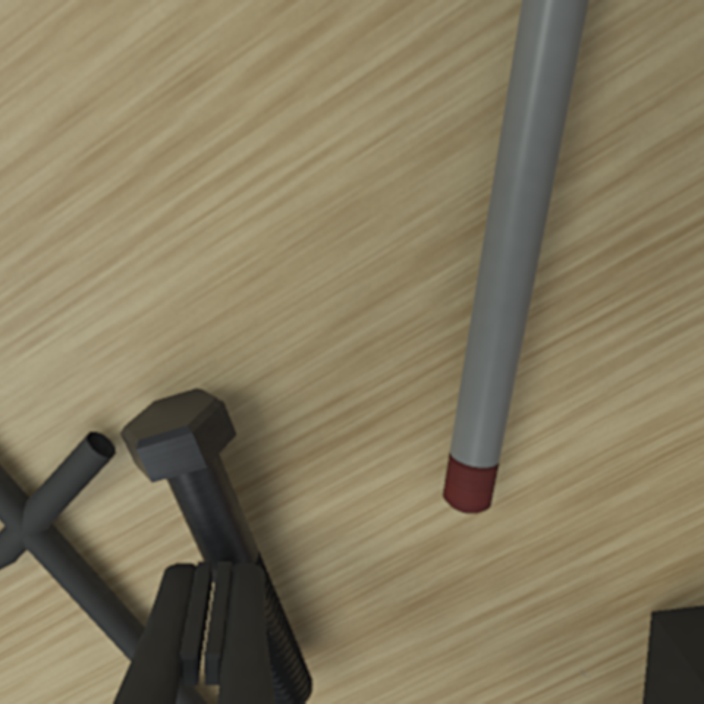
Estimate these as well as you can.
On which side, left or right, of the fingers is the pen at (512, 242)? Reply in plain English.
Relative to the gripper, the pen at (512, 242) is on the right.
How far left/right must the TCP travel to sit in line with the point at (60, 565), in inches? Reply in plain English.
Measured left/right from the fingertips, the point at (60, 565) sits 1.1 in left.
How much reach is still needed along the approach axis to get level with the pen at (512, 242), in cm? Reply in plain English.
Moving straight along its axis, the tool tip reaches the level of the pen at (512, 242) after 0.6 cm.
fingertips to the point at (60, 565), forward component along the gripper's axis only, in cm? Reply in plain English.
The remaining forward travel before the fingers are even with the point at (60, 565) is 0.9 cm.
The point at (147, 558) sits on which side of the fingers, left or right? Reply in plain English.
With the gripper as reference, the point at (147, 558) sits to the left.
